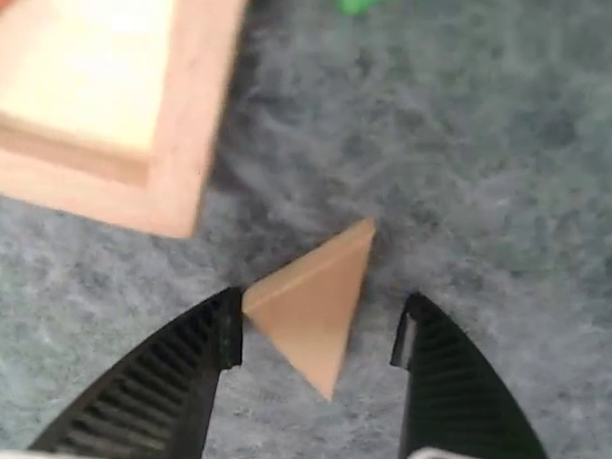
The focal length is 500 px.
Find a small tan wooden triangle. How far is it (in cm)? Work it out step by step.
Pixel: (301, 305)
Endpoints: (253, 284), (354, 310)
Size in pixels = √((354 − 253)² + (310 − 284)²) = 104 px
Real size ≈ 2.4 cm
Distance from the camera = focal length × real size / size in pixels = 500 × 2.4 / 104 = 11.5 cm
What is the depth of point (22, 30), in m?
0.09
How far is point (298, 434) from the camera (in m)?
0.15
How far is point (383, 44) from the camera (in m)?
0.09
